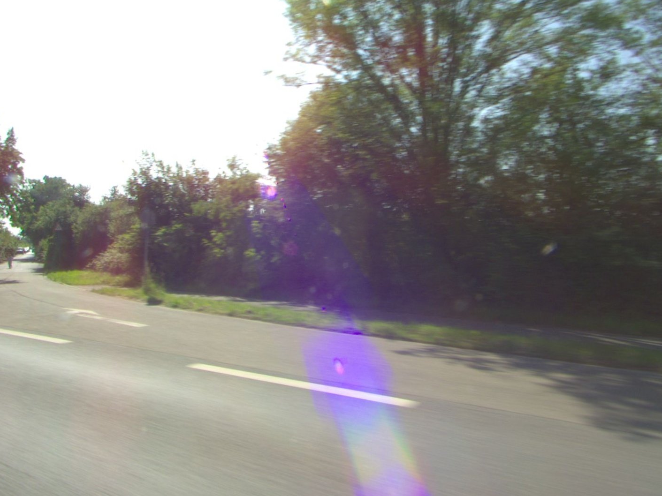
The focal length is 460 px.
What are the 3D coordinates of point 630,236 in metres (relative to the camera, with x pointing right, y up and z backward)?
(7.32, 0.28, -11.88)

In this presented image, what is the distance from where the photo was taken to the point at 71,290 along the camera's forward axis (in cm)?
1849

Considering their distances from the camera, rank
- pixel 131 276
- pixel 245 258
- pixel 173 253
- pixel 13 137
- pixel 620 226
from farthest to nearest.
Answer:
pixel 13 137 → pixel 131 276 → pixel 173 253 → pixel 245 258 → pixel 620 226

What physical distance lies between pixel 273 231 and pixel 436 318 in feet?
27.6

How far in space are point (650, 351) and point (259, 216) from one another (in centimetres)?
1475

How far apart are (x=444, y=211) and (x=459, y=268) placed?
2064 mm

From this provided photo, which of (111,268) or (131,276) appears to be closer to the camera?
(131,276)

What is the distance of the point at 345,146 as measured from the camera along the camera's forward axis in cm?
1666

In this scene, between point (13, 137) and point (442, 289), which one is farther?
point (13, 137)

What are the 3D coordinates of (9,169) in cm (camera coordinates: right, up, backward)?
(-2010, 477, -2738)

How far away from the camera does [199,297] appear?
15.4m

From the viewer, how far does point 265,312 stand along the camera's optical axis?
11539 millimetres

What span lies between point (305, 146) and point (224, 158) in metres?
3.87

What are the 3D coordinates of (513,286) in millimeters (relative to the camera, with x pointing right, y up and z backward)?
(4690, -949, -12304)

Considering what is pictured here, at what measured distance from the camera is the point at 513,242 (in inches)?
505

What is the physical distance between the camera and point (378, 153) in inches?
543

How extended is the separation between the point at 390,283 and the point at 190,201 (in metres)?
12.9

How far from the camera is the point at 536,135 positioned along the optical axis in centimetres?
1503

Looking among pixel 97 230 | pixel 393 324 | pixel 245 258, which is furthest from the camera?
pixel 97 230

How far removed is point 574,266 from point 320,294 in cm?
760

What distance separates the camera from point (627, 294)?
11337 mm

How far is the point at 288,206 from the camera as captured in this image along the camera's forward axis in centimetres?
1654

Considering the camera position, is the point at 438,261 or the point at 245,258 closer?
the point at 438,261
